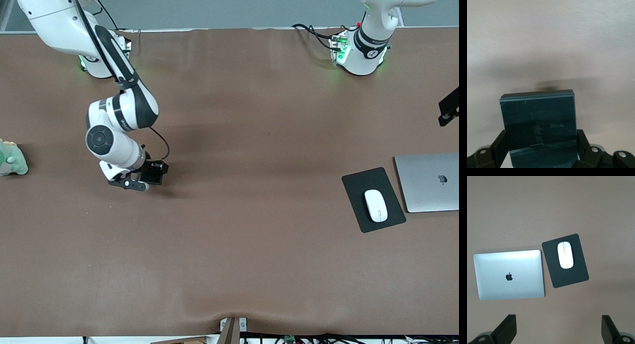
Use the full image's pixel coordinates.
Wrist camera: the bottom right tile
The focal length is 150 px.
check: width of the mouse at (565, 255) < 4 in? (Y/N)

Y

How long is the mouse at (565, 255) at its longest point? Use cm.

11.2

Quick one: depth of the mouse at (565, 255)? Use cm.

61.1

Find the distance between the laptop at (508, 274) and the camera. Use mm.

643

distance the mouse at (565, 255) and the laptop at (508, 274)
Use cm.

27.0

